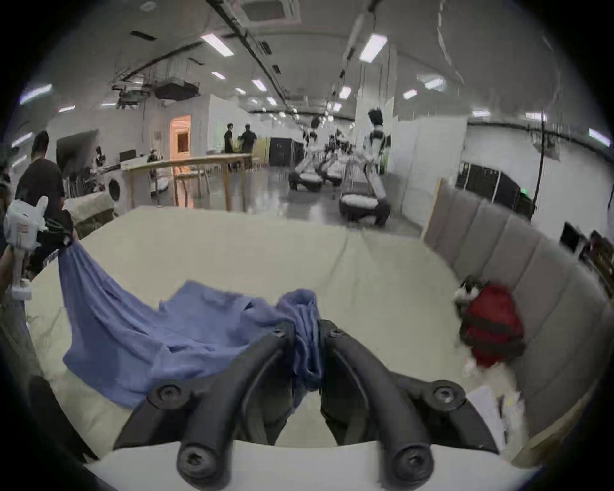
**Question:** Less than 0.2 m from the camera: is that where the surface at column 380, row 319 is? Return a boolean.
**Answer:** False

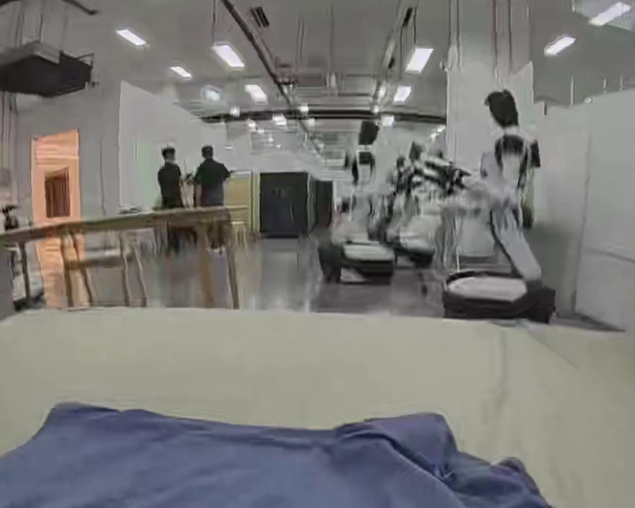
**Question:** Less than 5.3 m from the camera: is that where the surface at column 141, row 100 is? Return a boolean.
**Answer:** False

